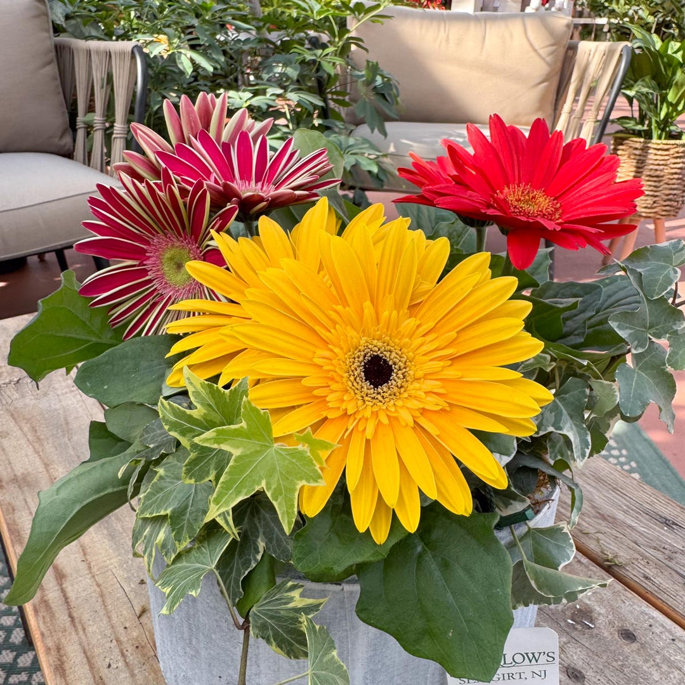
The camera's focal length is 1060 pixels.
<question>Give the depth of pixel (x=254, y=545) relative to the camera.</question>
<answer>35.1 centimeters</answer>
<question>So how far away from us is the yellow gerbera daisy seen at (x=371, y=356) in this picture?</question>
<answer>33.5 centimeters</answer>
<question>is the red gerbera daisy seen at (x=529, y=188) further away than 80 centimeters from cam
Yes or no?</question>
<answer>No</answer>
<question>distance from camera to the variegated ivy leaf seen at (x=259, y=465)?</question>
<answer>30.9 centimeters</answer>
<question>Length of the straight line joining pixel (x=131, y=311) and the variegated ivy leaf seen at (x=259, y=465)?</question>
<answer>9.2 centimeters</answer>
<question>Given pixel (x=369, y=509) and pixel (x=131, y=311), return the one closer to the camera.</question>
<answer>Pixel (x=369, y=509)</answer>
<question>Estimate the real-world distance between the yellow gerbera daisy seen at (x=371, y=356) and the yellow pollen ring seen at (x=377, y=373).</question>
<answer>0.7 centimeters</answer>
